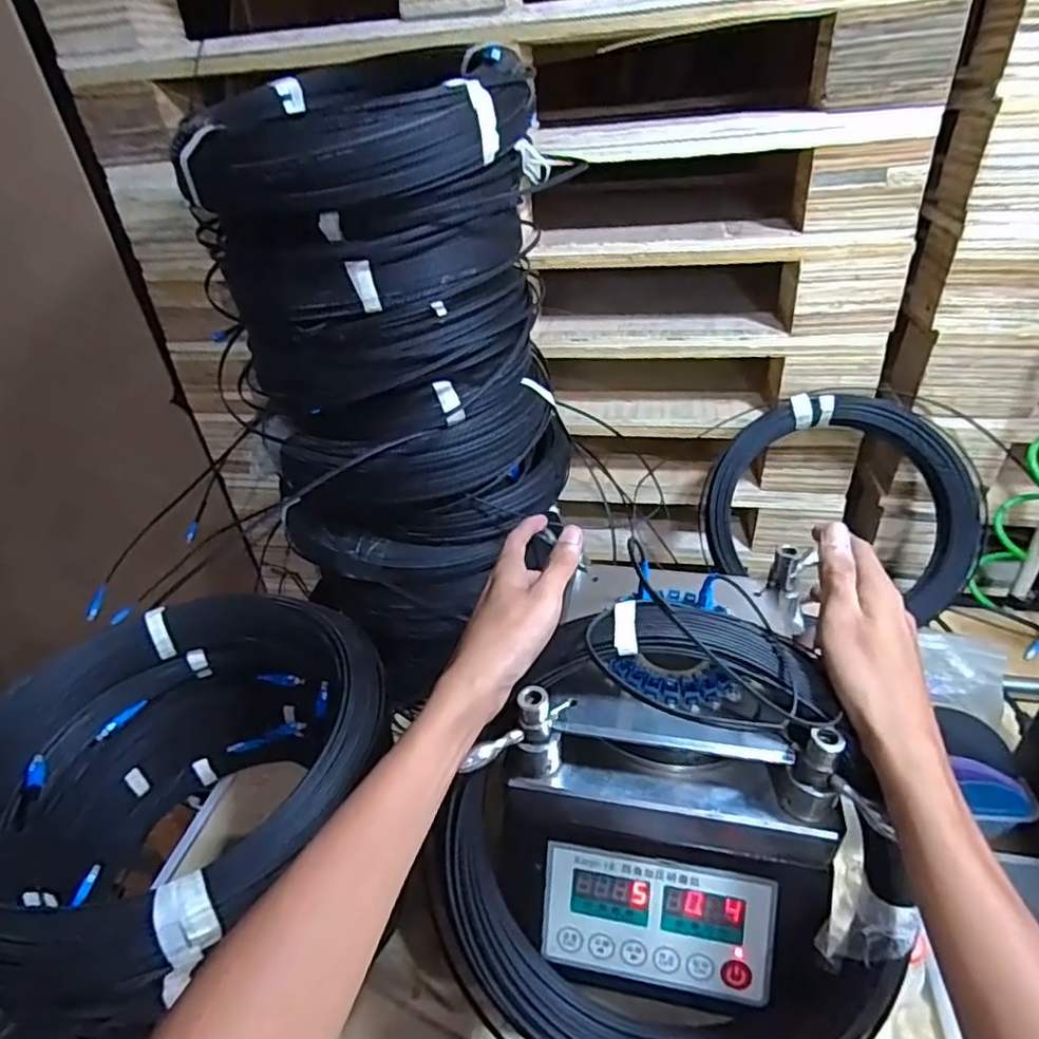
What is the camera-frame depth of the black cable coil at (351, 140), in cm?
60.3
